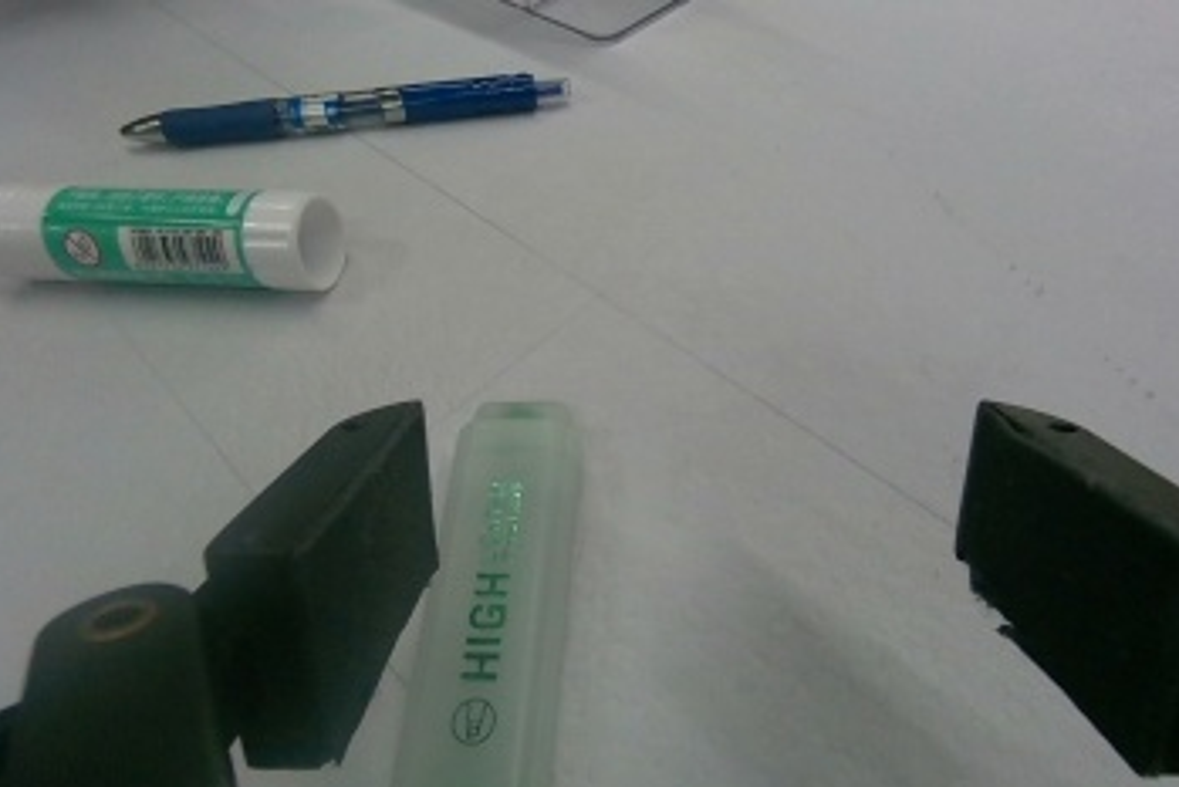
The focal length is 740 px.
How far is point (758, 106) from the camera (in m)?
0.232
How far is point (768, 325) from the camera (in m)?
0.177
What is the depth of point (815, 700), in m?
0.125
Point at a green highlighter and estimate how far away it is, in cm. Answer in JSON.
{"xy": [481, 717], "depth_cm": 11.4}
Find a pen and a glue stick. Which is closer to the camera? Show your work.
Pen: pixel (265, 119), depth ≈ 23.7 cm
Glue stick: pixel (207, 238), depth ≈ 18.0 cm
Compare the depths: 18.0 < 23.7
Closer to the camera: glue stick
